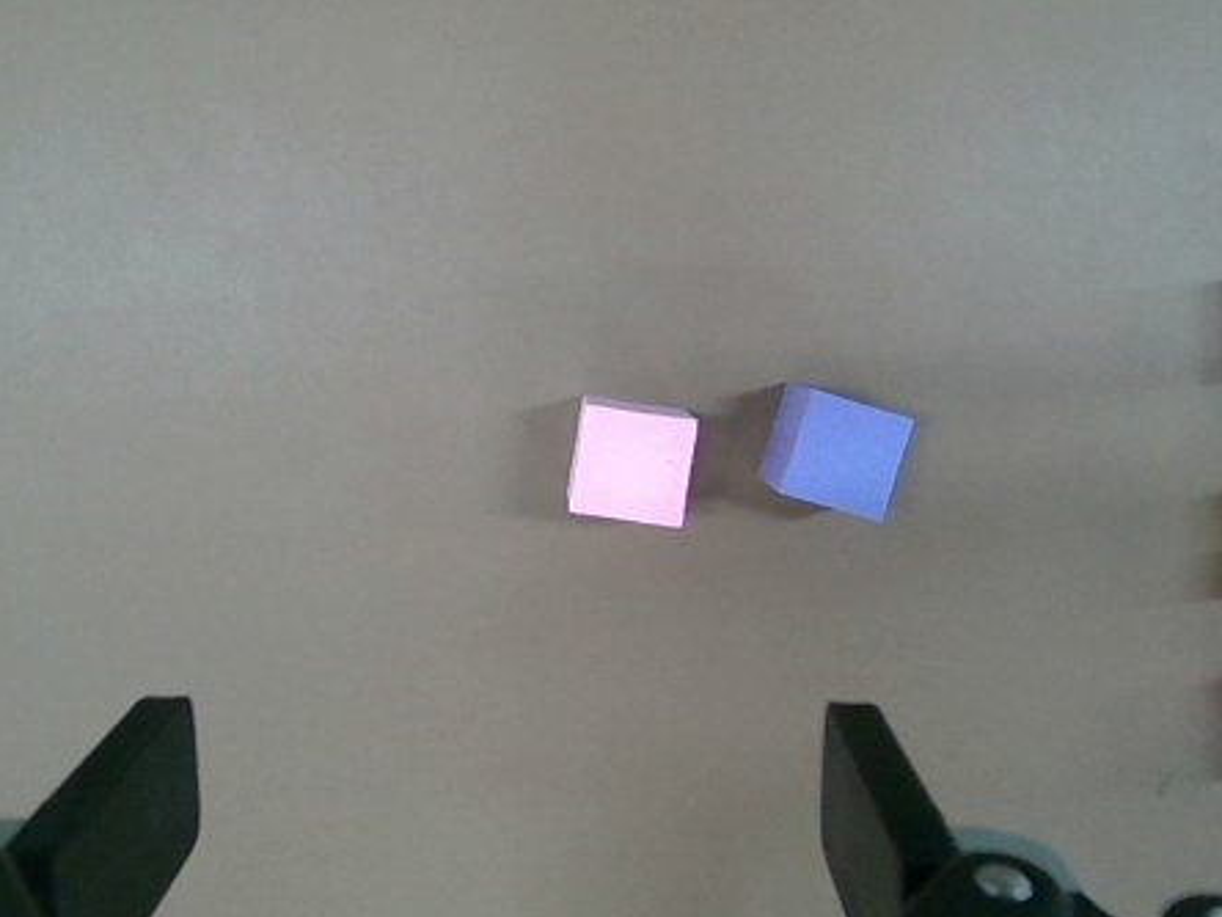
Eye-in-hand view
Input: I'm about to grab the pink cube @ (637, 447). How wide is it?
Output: 6.2 centimetres
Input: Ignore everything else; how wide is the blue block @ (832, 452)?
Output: 7.2 centimetres
